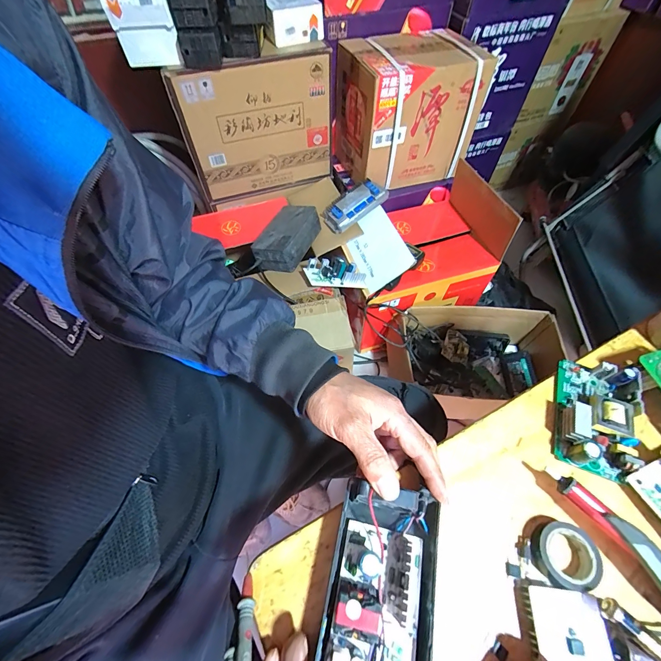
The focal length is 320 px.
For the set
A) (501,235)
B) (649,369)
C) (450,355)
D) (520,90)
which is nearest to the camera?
(649,369)

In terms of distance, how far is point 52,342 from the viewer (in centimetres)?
21.5

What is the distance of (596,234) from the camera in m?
0.847

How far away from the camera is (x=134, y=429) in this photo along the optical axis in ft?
0.958

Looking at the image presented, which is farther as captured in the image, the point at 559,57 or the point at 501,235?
the point at 559,57

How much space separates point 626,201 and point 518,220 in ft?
1.015

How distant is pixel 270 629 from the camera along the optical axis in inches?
10.40

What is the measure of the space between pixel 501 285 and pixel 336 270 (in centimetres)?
70.9

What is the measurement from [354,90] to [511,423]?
814mm

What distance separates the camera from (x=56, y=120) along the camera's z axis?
0.557 feet

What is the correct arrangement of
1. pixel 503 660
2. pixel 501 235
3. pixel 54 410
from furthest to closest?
pixel 501 235
pixel 503 660
pixel 54 410

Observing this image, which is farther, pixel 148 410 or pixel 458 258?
pixel 458 258

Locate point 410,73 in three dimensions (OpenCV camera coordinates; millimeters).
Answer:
(171, -553, 696)

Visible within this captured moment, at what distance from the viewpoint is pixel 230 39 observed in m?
0.675

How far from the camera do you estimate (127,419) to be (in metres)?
0.283

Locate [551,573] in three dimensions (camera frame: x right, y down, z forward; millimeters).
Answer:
(186, 204, 272)

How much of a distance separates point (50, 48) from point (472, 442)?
17.55 inches

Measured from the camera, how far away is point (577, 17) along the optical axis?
956 mm

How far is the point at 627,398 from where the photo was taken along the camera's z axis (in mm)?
347

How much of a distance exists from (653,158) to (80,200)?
42.93 inches

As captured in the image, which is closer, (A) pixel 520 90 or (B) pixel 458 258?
(B) pixel 458 258

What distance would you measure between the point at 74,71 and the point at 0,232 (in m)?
0.111

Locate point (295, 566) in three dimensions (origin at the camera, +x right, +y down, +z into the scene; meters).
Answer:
(-0.031, 0.211, 0.288)
